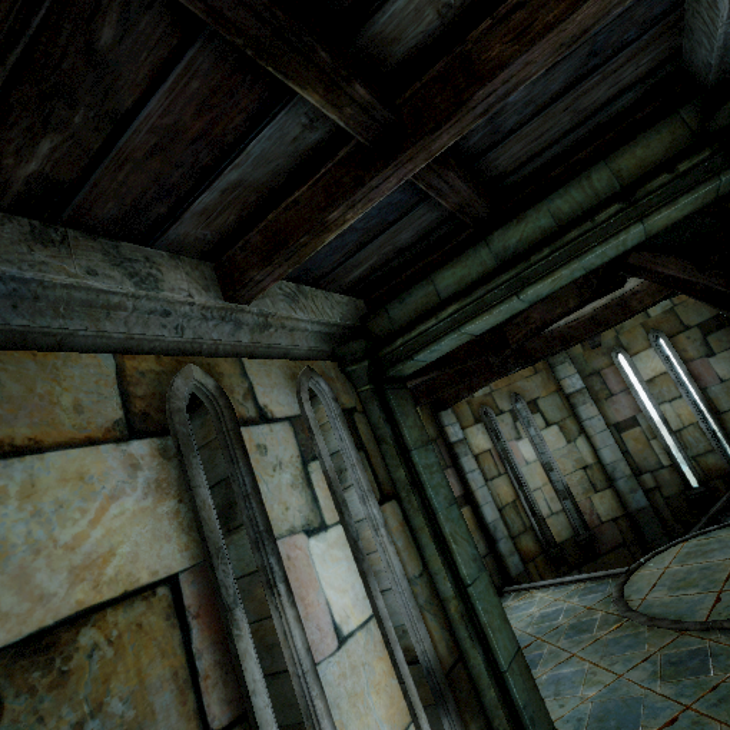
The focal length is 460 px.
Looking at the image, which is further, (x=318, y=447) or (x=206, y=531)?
(x=318, y=447)

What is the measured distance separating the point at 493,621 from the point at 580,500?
26.6 feet

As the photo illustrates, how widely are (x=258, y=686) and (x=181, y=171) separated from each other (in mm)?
2335

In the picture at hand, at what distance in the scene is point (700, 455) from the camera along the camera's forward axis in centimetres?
972

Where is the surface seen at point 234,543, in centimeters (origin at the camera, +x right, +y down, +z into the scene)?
(-68, 93, 249)

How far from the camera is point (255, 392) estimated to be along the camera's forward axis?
9.65 feet

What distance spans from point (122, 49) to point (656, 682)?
635 centimetres

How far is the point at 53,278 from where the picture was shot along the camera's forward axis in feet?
6.88

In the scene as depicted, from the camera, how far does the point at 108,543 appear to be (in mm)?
1938

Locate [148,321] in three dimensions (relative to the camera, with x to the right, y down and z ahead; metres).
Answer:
(-1.14, -0.24, 2.51)

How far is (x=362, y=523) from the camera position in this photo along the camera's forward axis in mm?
3194

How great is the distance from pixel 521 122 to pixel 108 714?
135 inches

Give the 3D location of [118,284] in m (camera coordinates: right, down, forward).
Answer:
(-1.20, -0.40, 2.33)

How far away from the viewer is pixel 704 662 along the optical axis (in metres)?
4.41

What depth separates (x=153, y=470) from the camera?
7.28 ft

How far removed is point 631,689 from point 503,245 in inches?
183

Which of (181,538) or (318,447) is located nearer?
(181,538)

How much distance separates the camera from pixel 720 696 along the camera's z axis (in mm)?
3888

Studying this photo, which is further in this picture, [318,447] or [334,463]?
[334,463]

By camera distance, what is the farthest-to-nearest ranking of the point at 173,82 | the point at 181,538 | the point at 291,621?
1. the point at 291,621
2. the point at 181,538
3. the point at 173,82

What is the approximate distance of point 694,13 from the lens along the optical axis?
2.23 metres

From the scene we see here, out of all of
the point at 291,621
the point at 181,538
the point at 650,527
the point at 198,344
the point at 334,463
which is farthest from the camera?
the point at 650,527

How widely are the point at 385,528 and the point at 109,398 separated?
1.93 m
